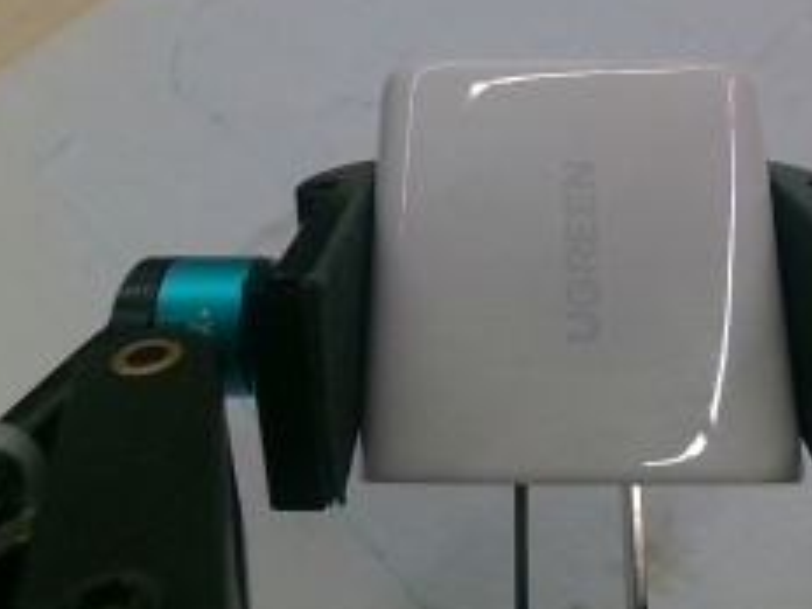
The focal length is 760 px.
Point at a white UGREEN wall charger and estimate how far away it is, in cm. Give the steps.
Position in the image: (575, 355)
Endpoints: (376, 272), (775, 272)
Apparent span = 775 - 376 = 399 px
True span ≈ 4.8 cm
Depth = focal length × true span / apparent span = 760 × 4.8 / 399 = 9.1 cm
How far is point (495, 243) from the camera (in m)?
0.093
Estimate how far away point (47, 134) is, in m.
0.251
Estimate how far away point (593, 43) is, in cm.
25.0
